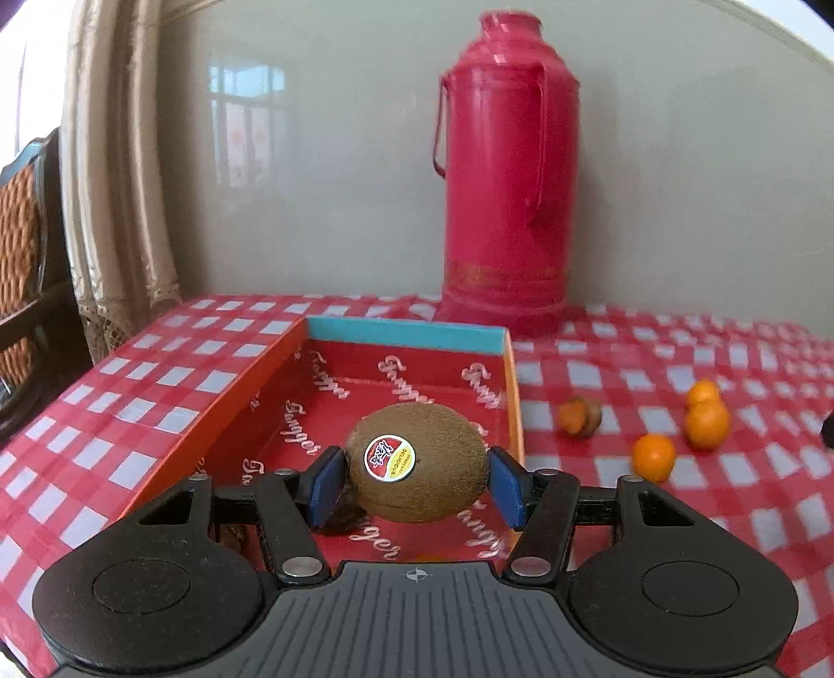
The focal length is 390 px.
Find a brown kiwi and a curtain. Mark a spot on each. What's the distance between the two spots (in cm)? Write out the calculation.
Brown kiwi: at (417, 462), depth ≈ 12.7 cm
Curtain: at (115, 172), depth ≈ 41.5 cm
Difference across the image ≈ 57.0 cm
Depth difference = 41.5 − 12.7 = 28.8 cm
Total distance = √(difference across the image² + depth difference²) = √(57.0² + 28.8²) = 63.9 cm
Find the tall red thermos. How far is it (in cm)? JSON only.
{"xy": [509, 178], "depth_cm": 32.2}
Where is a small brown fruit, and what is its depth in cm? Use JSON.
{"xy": [580, 416], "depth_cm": 25.1}
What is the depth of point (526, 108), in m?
0.284
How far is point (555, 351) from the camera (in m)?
0.372
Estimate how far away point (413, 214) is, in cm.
49.8
